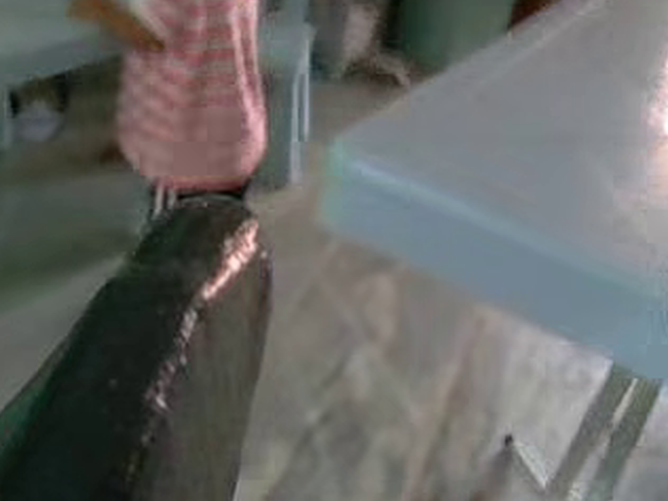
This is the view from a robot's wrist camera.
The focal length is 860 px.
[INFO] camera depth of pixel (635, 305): 364 millimeters.
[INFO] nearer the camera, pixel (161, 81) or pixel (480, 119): Pixel (480, 119).
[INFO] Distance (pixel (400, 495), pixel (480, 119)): 815 millimeters.
